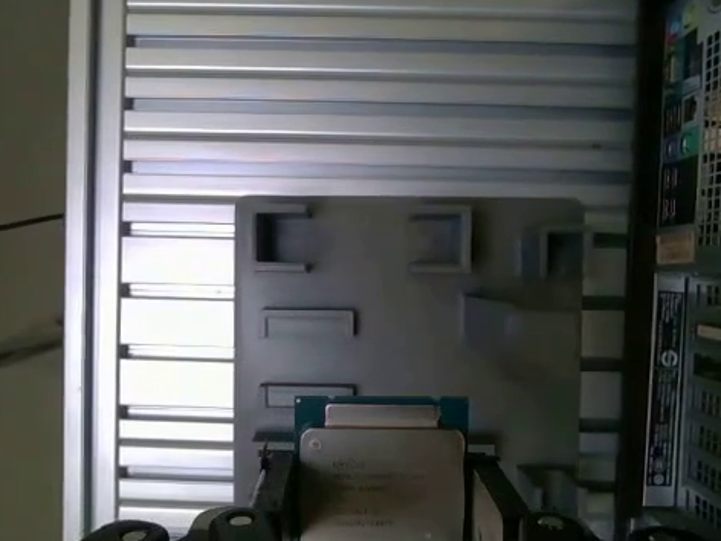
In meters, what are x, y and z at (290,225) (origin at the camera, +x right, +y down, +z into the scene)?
(-0.044, -0.028, 0.377)

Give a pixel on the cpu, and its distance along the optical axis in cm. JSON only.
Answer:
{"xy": [382, 497], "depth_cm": 15.4}

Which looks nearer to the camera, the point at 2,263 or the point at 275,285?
the point at 275,285

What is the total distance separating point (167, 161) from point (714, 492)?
0.374 metres

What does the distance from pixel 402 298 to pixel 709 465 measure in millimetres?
196

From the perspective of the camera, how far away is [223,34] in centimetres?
38.2

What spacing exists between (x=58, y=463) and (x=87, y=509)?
94.8cm

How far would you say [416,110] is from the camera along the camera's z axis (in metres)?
0.385

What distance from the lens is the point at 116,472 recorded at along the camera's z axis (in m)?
0.382

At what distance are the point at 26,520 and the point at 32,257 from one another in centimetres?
54.4

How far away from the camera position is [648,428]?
0.367 m

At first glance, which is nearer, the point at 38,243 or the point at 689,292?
the point at 689,292

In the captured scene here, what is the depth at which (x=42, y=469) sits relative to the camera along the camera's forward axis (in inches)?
46.82

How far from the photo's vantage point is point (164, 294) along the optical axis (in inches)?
15.05

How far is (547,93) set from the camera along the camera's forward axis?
1.266ft

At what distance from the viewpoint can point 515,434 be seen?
0.381 metres

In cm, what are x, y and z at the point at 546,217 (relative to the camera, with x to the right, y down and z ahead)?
(11.5, -3.3, 38.2)

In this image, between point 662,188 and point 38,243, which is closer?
point 662,188
